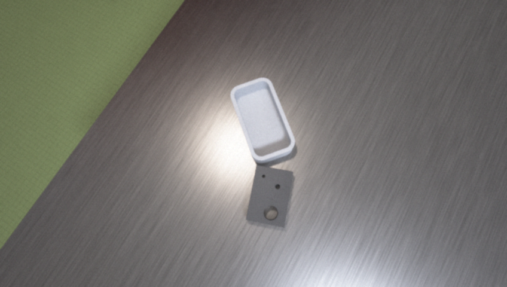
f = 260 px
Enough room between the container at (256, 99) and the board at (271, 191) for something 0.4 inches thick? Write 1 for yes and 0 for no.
0
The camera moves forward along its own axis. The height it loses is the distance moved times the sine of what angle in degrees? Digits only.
76
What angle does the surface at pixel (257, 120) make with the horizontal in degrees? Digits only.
0
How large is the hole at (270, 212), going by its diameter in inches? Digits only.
0.7
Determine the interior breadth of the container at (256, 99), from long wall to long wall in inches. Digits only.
2.0
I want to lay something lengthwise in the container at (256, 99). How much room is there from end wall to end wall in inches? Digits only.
3.9
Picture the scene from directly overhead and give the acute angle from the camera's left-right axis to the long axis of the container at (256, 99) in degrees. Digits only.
70
